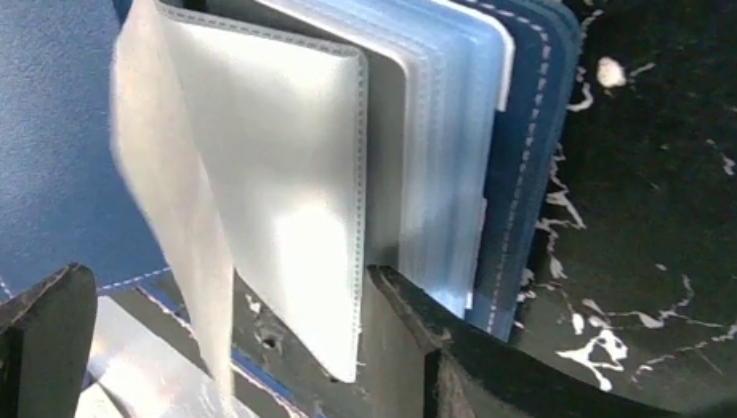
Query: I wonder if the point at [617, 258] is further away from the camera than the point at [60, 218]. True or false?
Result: False.
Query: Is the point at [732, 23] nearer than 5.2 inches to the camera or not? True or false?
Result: True.
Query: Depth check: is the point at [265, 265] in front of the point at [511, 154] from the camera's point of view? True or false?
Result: False.
